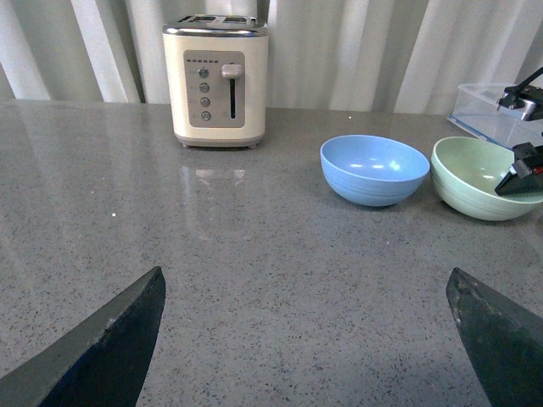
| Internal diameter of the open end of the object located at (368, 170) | 0.13 m |
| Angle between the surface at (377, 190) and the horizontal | 76° |
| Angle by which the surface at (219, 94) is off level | 88° |
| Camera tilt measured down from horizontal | 32° |
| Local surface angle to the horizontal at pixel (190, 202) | 0° |
